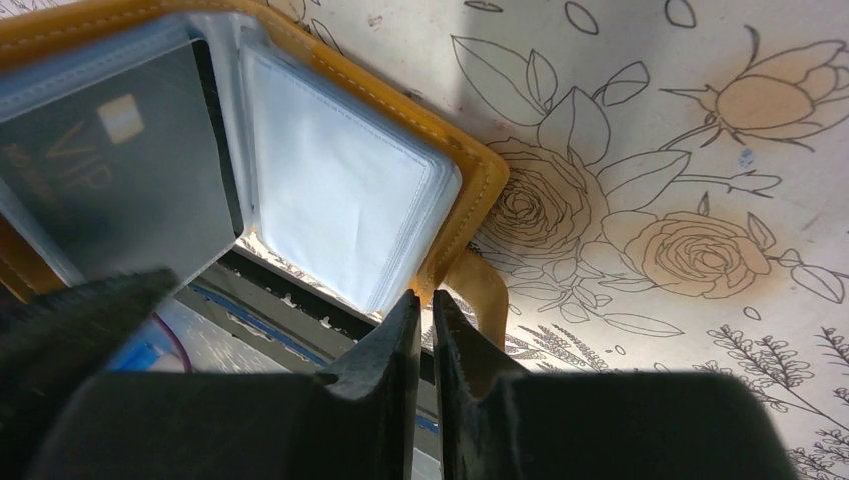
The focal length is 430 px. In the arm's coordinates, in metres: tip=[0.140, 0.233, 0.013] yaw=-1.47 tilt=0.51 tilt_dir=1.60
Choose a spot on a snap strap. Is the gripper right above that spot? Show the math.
Snap strap: at (486, 290)
Spot straight below the gripper: (426, 298)
Error right in the picture ≈ 0.020 m
Error up in the picture ≈ 0.016 m
Picture right, in the arm's axes = (cos(yaw), sin(yaw)) = (cos(-1.47), sin(-1.47)) = (0.101, -0.995)
Picture up, in the arm's axes = (-sin(yaw), cos(yaw)) = (0.995, 0.101)
Move = error right * picture right + error up * picture up = 0.020 * (0.101, -0.995) + 0.016 * (0.995, 0.101) = (0.018, -0.018) m
Target = tip + move = (0.140, 0.233) + (0.018, -0.018) = (0.158, 0.215) m
Distance to move = sqrt(0.018^2 + (-0.018)^2) = 0.025 m
Lined up (within 0.02 m)? 0.025 >= 0.02, so no
